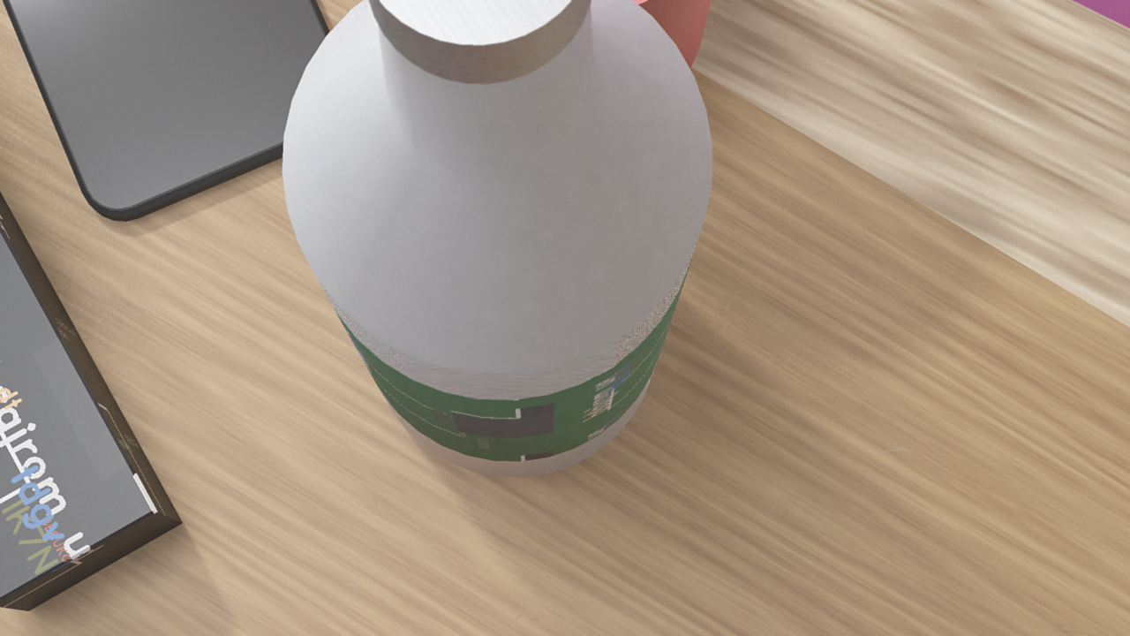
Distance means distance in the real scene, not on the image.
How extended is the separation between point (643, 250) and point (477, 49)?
102 mm

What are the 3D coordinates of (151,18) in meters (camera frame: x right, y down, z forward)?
(-0.110, -0.080, 0.559)

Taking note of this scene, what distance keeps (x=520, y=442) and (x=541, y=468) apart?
6.4cm

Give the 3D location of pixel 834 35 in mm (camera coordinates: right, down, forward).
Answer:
(73, -76, 569)

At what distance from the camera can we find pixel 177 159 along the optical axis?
0.552 m

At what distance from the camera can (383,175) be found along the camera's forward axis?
0.329m

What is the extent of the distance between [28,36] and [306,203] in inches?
8.99

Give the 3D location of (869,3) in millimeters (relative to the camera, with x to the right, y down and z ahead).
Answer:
(83, -86, 570)

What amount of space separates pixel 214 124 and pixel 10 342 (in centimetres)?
8.2

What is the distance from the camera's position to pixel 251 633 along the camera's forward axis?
0.539 metres

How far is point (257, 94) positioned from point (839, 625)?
206mm

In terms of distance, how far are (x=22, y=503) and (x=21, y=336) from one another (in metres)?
0.041

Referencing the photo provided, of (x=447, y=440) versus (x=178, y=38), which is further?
(x=178, y=38)

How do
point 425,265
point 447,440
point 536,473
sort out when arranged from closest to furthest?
point 425,265 → point 447,440 → point 536,473

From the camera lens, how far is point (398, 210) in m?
0.333

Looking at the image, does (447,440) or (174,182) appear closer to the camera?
(447,440)

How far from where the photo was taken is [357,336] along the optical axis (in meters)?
0.393

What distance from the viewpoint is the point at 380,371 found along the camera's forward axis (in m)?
0.427

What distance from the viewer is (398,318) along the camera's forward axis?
0.356 m

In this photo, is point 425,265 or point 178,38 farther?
point 178,38

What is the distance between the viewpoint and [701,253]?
55.8 centimetres

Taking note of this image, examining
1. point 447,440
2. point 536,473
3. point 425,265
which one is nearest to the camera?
point 425,265

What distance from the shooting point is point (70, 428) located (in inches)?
20.09
